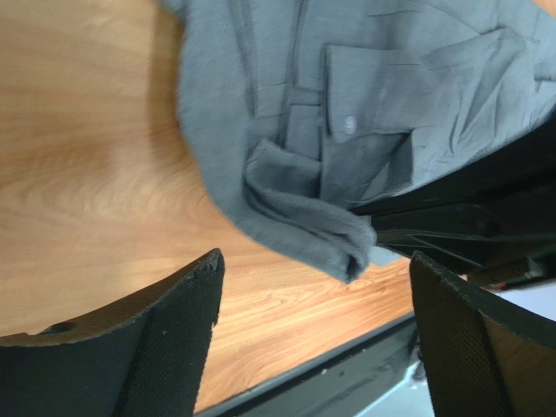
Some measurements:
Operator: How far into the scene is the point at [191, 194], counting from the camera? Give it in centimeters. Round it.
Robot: From the viewpoint of this photo, the point at [191, 194] is 21cm away.
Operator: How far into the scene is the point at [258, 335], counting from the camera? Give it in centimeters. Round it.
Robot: From the viewpoint of this photo, the point at [258, 335] is 29cm away.
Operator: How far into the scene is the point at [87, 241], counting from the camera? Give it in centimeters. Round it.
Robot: From the viewpoint of this photo, the point at [87, 241] is 18cm away.
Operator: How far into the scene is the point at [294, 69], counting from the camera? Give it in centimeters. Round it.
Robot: From the viewpoint of this photo, the point at [294, 69] is 21cm away.
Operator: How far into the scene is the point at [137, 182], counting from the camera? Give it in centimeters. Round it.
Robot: From the viewpoint of this photo, the point at [137, 182] is 19cm away.
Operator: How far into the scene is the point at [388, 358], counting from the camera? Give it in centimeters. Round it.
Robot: From the viewpoint of this photo, the point at [388, 358] is 49cm away.
